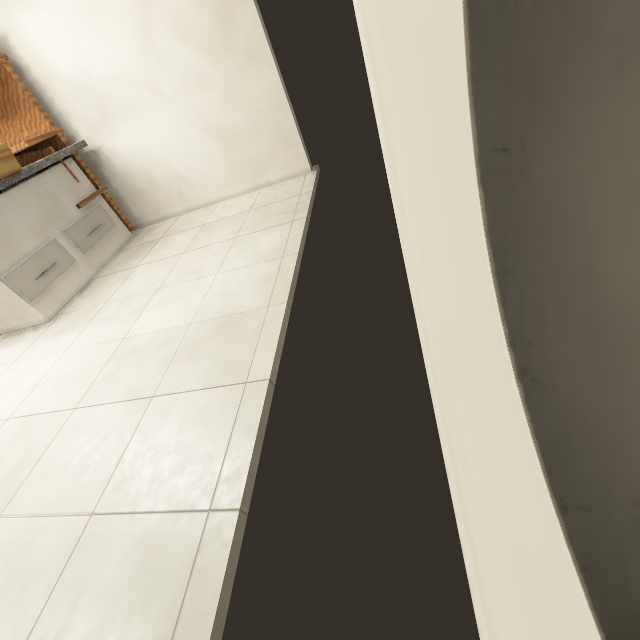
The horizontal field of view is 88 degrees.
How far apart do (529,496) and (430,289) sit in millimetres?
55

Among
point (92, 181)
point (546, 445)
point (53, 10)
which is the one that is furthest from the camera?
point (92, 181)

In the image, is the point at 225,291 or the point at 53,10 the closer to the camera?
the point at 225,291

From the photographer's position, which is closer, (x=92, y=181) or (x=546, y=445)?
(x=546, y=445)

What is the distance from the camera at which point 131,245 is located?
10.110 feet

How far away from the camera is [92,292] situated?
2531 millimetres

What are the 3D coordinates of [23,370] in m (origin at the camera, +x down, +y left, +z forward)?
(0.303, 1.780, 1.971)

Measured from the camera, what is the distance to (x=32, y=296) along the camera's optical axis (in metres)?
2.282

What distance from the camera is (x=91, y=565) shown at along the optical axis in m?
0.950

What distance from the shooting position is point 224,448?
1091 mm

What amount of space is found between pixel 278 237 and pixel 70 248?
1794 mm

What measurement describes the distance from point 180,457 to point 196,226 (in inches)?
88.07

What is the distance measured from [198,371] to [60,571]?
0.730m

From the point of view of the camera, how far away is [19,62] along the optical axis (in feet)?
8.216

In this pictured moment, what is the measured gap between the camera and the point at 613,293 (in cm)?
14.4

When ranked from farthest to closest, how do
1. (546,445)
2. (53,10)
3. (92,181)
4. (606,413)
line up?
(92,181), (53,10), (546,445), (606,413)

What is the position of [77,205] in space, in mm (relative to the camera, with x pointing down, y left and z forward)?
(-955, 2023, 2740)

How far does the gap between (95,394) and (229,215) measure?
176.7cm

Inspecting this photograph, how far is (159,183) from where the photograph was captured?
3.072 meters

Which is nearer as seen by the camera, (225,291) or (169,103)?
(225,291)

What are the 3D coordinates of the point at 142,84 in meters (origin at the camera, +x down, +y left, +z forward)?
(-1.823, 1.374, 2.542)

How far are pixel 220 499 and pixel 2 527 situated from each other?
0.874 meters

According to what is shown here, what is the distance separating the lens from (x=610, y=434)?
0.169 m
